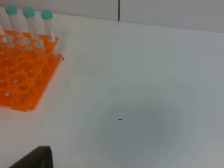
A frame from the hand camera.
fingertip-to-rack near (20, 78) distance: 16.1 in
